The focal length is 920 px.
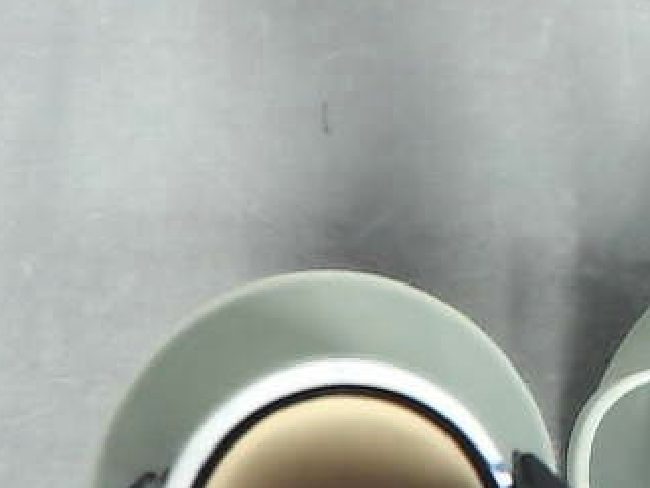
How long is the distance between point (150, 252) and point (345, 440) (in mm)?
351

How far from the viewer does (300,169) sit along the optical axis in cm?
44.7

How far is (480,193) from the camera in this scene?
1.464ft

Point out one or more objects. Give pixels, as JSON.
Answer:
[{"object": "glass lid", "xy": [290, 88]}]

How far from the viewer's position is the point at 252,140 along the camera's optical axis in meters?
0.450

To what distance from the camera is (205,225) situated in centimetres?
43.9

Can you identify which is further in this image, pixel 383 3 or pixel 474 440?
pixel 383 3

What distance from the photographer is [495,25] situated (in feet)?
1.529

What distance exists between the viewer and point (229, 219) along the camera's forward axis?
0.440 metres

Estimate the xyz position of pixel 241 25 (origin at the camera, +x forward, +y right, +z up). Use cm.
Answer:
(46.3, -4.1, 10.9)

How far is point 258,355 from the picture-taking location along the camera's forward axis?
11.3 centimetres

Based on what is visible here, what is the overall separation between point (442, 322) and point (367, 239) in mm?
313

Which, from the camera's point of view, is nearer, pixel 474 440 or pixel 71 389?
pixel 474 440

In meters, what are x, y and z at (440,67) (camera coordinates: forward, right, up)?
(0.460, 0.058, 0.088)

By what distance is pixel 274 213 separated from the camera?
44.1 cm

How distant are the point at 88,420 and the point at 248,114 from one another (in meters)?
0.163

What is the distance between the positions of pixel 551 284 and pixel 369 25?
15.8 centimetres

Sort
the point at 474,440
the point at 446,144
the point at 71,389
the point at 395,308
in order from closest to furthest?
the point at 474,440 < the point at 395,308 < the point at 71,389 < the point at 446,144
